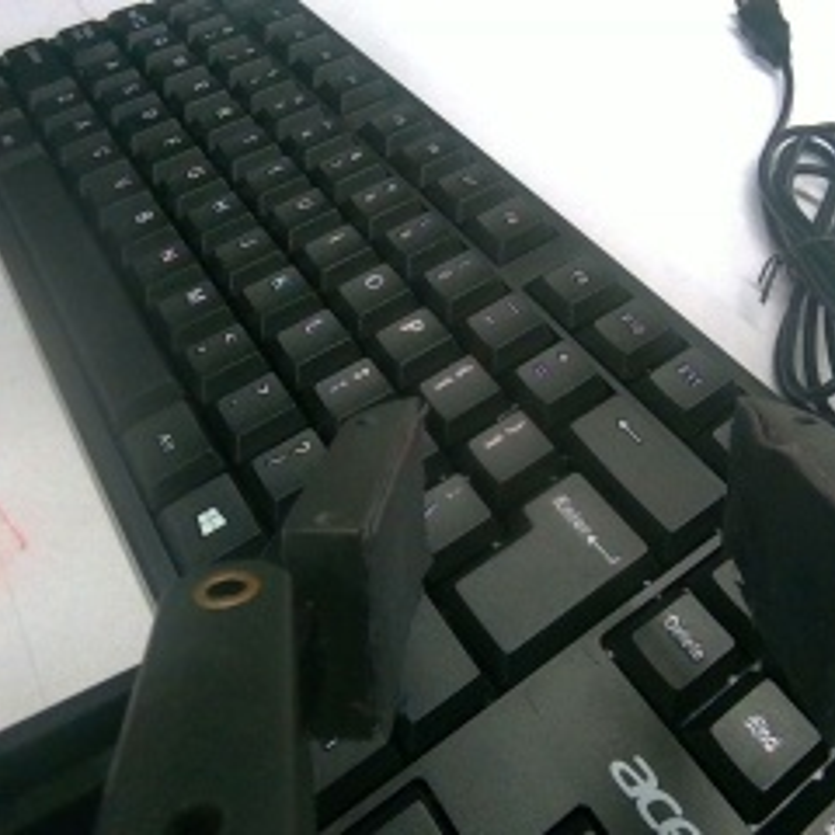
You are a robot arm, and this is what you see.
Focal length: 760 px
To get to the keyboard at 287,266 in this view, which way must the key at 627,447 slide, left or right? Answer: left
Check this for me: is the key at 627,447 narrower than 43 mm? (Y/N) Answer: Y
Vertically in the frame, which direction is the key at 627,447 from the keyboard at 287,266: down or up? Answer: down
